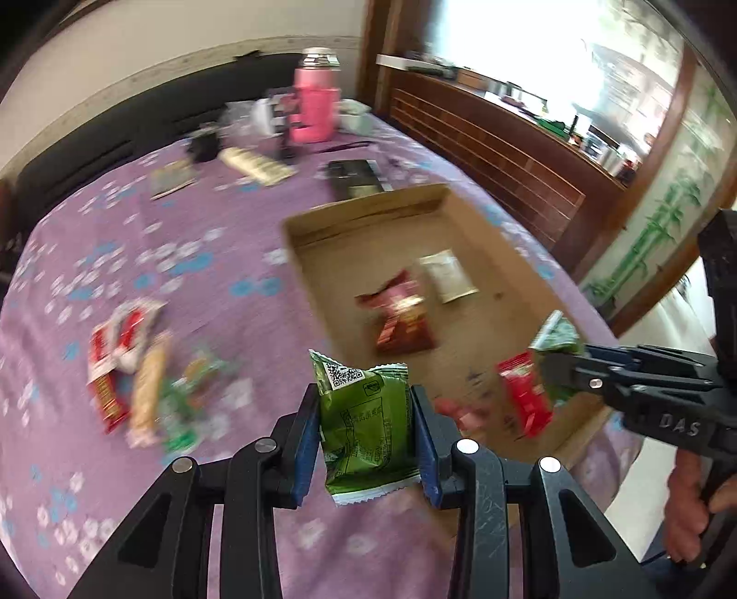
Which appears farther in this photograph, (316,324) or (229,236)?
(229,236)

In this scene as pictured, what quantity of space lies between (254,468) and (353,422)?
0.04 m

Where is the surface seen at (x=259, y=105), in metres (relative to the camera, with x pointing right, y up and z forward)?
(-0.197, 0.397, 0.392)

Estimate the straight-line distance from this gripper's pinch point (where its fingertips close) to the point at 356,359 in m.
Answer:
0.09

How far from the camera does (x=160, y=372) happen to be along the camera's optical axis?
0.18 m

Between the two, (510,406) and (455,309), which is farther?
(455,309)

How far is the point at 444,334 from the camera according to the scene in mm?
238

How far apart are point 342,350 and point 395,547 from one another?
15.8 centimetres

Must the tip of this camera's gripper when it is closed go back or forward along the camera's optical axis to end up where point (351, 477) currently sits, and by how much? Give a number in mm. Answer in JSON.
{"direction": "back", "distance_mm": 38}

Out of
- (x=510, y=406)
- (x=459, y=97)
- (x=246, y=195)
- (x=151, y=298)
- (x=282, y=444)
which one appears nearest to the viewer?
(x=282, y=444)

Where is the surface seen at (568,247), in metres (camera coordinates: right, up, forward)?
(0.683, 0.234, 0.748)

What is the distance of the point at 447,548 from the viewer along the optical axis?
147 mm

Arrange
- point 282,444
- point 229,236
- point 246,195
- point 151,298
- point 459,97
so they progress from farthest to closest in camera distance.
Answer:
point 459,97 → point 246,195 → point 229,236 → point 151,298 → point 282,444

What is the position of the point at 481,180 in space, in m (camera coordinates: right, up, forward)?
(0.432, 0.506, 0.896)

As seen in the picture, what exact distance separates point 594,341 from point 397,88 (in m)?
1.37

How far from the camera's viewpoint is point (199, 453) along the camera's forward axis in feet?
0.55

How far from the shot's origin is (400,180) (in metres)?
0.37

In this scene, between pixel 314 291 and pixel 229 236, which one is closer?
pixel 314 291

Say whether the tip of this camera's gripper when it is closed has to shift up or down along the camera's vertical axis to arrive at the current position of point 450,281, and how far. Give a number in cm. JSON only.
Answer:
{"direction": "up", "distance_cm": 6.7}

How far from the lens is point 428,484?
3.00 inches

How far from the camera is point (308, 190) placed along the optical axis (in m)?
0.35

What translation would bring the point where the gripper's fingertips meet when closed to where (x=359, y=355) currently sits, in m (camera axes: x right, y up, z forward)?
(-0.003, 0.005, 0.092)

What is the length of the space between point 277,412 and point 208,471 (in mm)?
132

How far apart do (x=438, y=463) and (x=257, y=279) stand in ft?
0.79

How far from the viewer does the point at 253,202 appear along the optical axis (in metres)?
0.33

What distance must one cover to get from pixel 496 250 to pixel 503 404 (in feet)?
0.54

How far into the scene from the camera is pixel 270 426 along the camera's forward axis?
0.19 meters
